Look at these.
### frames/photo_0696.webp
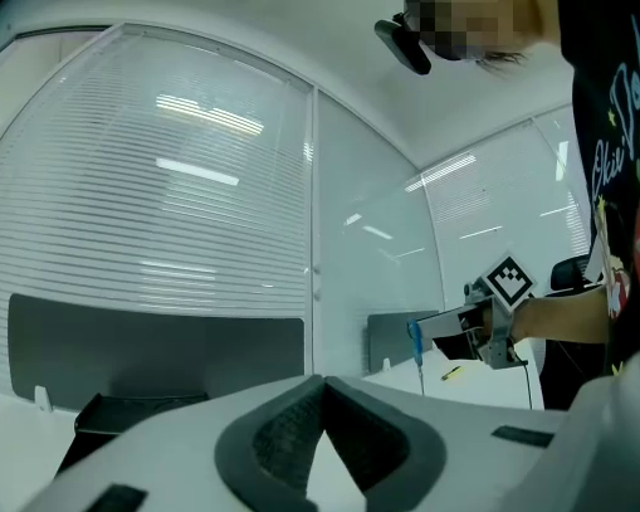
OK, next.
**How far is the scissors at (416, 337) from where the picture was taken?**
0.245 m

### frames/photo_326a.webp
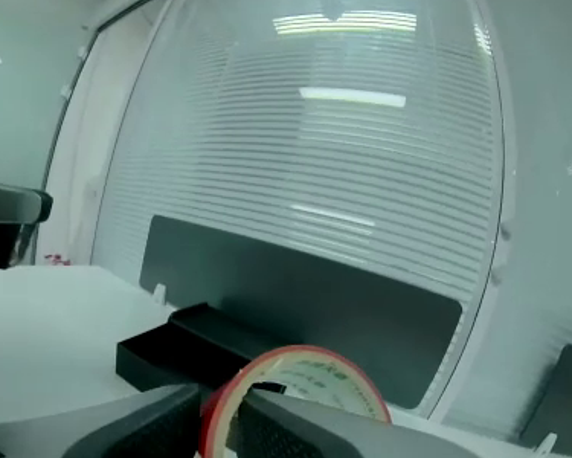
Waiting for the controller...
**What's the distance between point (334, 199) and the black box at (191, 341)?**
0.427 m

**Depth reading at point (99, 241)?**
0.734 m

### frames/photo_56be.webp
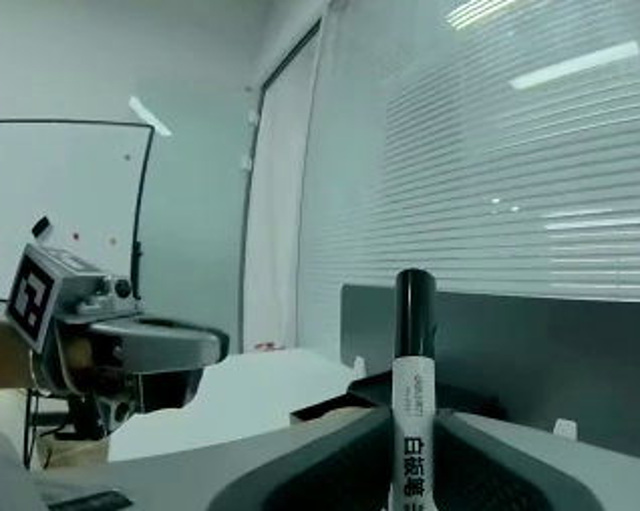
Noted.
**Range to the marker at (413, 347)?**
0.111 m

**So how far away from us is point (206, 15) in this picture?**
1.975 m

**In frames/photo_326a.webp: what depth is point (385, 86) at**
0.550 m

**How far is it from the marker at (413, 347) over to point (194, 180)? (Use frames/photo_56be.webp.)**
2.096 m

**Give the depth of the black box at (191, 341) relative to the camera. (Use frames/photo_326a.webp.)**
0.344 m

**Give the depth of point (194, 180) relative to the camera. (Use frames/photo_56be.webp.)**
1.961 m

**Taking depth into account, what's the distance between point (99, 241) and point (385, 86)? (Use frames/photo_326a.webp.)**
1.083 m

